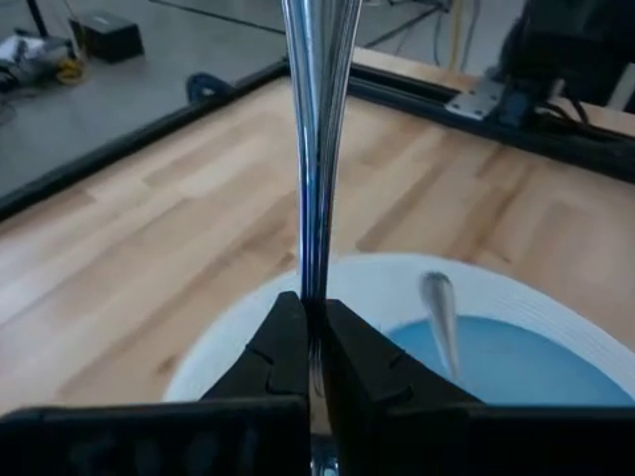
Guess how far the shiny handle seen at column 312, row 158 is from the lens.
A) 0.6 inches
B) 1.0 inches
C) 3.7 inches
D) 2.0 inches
C)
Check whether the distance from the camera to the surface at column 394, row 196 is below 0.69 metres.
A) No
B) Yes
B)
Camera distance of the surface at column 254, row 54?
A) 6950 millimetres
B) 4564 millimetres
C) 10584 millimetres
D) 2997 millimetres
D)
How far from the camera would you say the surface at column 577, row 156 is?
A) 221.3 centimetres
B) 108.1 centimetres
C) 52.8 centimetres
C)
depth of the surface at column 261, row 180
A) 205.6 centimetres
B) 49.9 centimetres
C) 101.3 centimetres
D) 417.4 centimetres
B)
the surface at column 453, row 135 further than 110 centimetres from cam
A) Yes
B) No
B)
